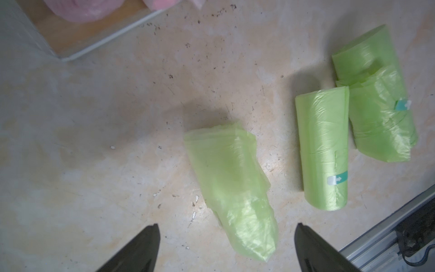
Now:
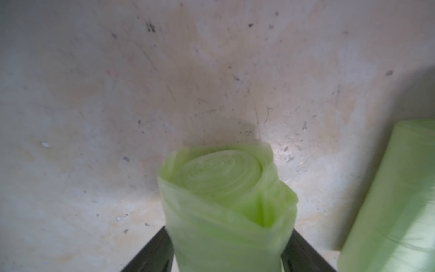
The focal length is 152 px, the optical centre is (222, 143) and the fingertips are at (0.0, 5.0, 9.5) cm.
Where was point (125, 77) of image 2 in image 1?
[159, 100]
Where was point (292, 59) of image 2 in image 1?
[236, 78]
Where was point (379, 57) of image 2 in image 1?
[274, 70]
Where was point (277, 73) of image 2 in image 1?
[231, 85]
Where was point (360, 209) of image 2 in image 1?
[300, 150]
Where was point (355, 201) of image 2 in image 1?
[297, 148]
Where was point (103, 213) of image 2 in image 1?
[144, 192]
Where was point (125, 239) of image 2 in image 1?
[159, 213]
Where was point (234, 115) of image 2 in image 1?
[215, 109]
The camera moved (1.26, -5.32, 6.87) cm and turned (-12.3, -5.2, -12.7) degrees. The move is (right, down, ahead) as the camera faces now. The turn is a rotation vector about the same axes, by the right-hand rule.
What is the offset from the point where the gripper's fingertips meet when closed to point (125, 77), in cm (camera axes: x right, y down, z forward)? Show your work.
Same point in image 1: (159, 100)
Lens distortion: small
Corrected for the turn = (159, 100) rotated by (12.3, 5.2, 12.7) degrees = (185, 51)
Disparity in x = 185 - 125 = 60 px
Pixels from centre = 185 - 222 = -37 px
Depth = (focal length * move right - pixels from centre * move ahead) / disparity = (152 * 1.26 - (-37) * 6.87) / 60 = (191.52 - (-254.19)) / 60 = 445.71 / 60 = 7.4 cm
Right of the camera: about -4.7 cm
Down from the camera: about -3.0 cm
Offset = (right, down, depth) - fingertips = (-4.7, -3.0, 7.4) - (0.0, 5.0, 9.5) = (-4.7, -8.0, -2.1) cm
Between the fingers? no
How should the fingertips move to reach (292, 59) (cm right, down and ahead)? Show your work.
Same point in image 1: (236, 78)
Lens distortion: small, but non-square pixels can throw off triangulation
Estimated depth: about 7.6 cm
Right of the camera: about 3.5 cm
Down from the camera: about -4.0 cm
Offset = (right, down, depth) - fingertips = (3.5, -4.0, 7.6) - (0.0, 5.0, 9.5) = (3.5, -9.0, -1.9) cm
Between the fingers? no
